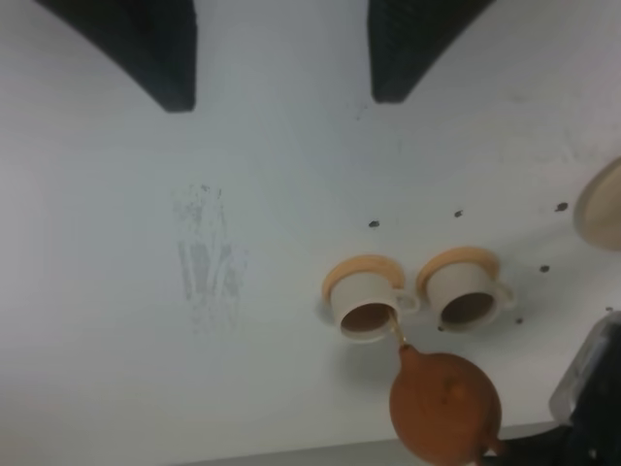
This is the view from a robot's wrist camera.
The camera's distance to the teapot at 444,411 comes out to 40.5 centimetres.
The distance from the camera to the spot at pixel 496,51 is 39.1 centimetres.
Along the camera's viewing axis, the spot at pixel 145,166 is 41.2 centimetres out.
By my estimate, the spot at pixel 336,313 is 49.4 centimetres from the camera.
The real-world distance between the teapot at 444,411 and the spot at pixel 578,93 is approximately 24.4 centimetres.
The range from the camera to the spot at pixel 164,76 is 9.9 centimetres.
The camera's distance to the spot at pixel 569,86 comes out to 41.7 centimetres.
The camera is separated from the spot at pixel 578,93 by 42.2 centimetres.
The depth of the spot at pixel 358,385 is 62.9 centimetres.
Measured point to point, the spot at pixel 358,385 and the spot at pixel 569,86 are 36.7 centimetres apart.
